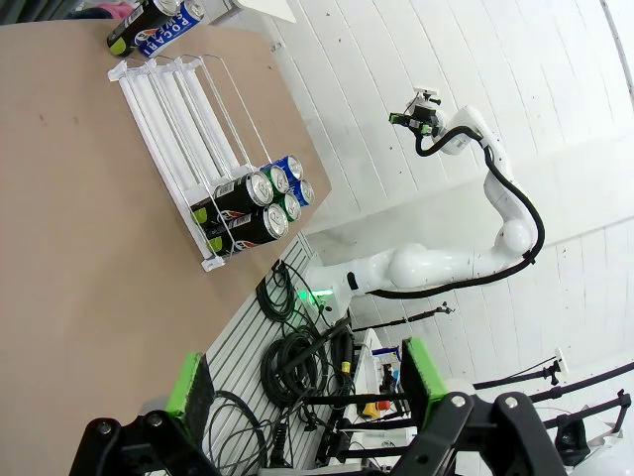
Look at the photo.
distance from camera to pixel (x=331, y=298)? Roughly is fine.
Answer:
4 ft
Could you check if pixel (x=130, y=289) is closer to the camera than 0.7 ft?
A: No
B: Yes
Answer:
A
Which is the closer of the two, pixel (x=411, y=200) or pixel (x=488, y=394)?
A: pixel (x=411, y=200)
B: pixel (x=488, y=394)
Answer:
A
